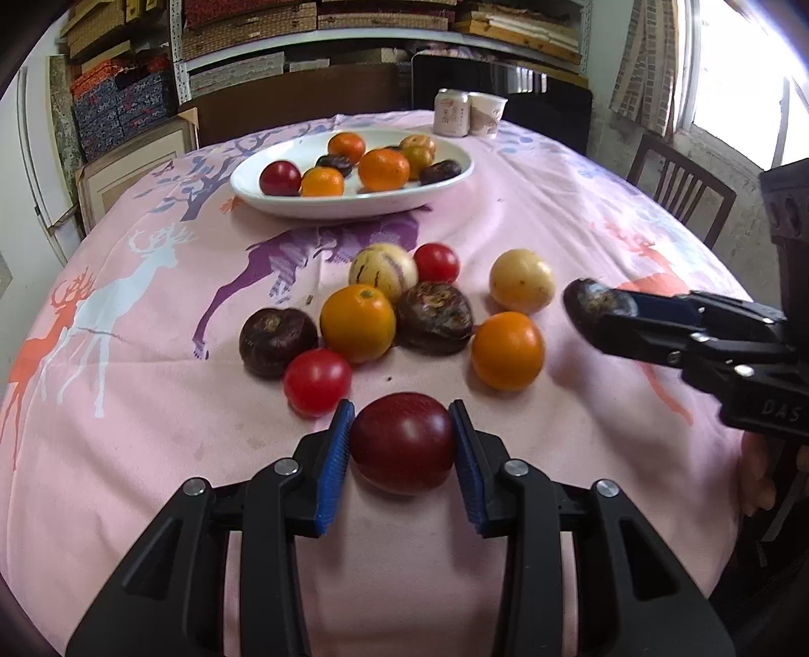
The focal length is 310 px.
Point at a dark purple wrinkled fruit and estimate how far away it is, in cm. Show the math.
Pixel: (434, 313)
Opposite edges: (434, 282), (434, 355)
Size in pixels = 355 − 282 = 73 px
Real size ≈ 3.9 cm
Distance = focal length × real size ÷ size in pixels = 310 × 3.9 ÷ 73 = 16.6 cm
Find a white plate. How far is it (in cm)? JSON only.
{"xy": [302, 151], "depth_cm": 34.3}
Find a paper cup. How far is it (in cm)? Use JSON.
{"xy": [487, 108], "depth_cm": 43.5}
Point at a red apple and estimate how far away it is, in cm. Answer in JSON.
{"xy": [279, 179], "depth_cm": 24.2}
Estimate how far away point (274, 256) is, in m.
0.21
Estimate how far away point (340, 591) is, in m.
0.08
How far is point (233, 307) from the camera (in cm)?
18.2
